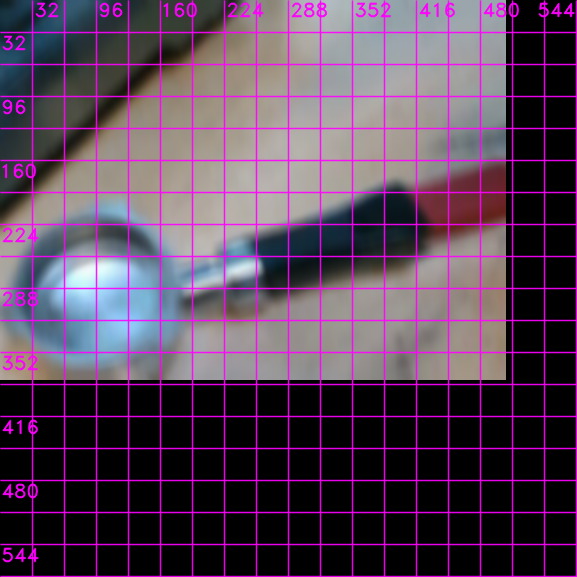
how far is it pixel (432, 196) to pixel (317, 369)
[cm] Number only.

8.3

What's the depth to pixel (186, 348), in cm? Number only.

32.5

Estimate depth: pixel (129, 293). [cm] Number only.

31.1

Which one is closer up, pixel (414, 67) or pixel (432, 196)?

pixel (432, 196)

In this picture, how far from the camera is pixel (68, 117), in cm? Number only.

34.9

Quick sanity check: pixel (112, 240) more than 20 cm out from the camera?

yes

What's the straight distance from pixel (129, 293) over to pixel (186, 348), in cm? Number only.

3.3

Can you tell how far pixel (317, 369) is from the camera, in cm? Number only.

32.3

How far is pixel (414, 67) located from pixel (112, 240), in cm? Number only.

18.9

